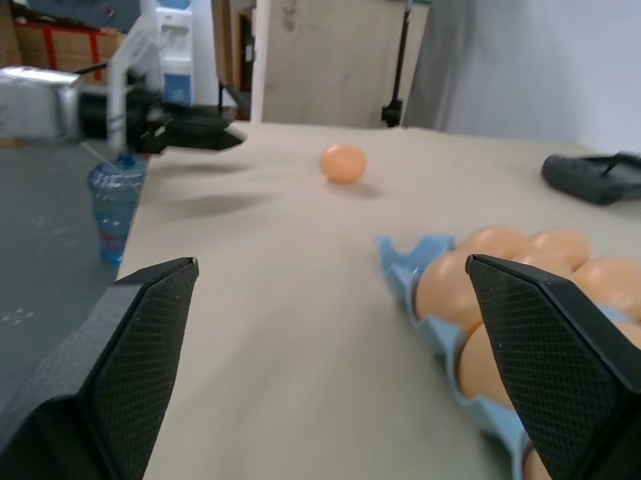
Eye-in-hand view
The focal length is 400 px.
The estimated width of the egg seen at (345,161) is 4.8 centimeters.
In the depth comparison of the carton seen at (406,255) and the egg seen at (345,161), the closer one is the carton.
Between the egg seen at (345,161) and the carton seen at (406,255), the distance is 17.8 centimeters.
